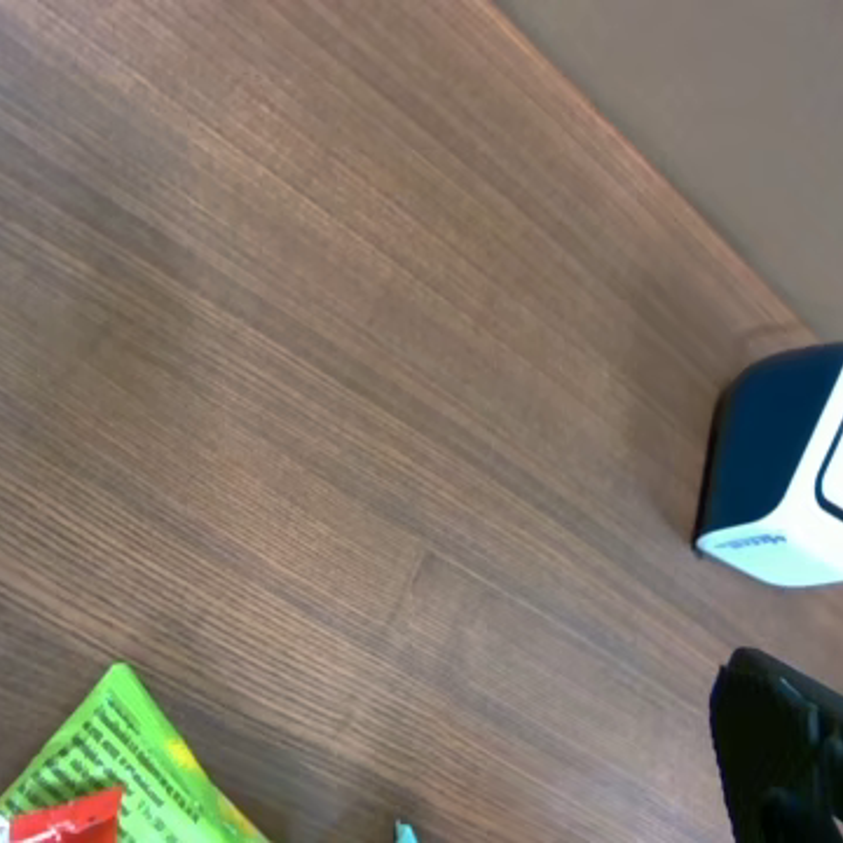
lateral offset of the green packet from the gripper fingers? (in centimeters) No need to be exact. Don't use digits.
seven centimetres to the left
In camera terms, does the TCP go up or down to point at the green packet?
down
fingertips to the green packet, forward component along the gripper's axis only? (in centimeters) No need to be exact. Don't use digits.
ten centimetres
